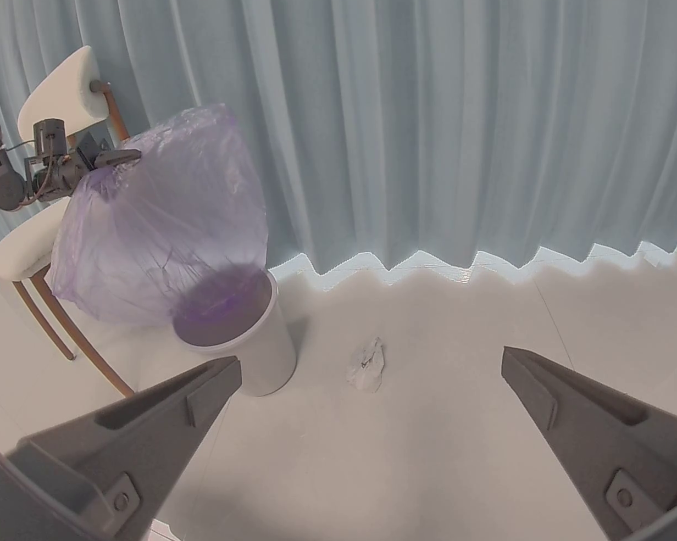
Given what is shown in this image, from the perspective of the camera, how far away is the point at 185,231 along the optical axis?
421mm

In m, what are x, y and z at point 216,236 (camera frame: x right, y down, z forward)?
(-0.201, -0.050, 0.454)

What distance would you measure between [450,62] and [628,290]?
2.681 feet

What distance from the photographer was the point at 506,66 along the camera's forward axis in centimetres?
44.4

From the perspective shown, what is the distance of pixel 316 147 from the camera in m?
0.666

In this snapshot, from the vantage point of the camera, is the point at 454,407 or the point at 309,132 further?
the point at 309,132

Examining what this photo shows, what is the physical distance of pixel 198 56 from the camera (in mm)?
523

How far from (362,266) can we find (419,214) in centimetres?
25.4

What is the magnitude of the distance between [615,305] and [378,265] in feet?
2.382

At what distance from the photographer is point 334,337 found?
748mm

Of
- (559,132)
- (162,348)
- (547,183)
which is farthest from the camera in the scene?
(162,348)

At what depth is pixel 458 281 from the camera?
798 mm

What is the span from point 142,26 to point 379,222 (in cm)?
82.2

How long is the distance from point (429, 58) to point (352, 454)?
83.7 centimetres

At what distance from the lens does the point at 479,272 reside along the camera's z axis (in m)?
0.801

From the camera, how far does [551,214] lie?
679mm

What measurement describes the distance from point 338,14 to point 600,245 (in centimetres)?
107.2

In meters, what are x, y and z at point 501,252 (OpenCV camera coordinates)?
(0.492, -0.043, 0.782)

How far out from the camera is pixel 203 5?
0.446 m

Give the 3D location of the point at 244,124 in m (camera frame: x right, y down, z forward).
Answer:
(-0.252, -0.367, 0.667)

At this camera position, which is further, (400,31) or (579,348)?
(579,348)

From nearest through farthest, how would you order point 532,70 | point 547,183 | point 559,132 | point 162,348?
point 532,70
point 559,132
point 547,183
point 162,348
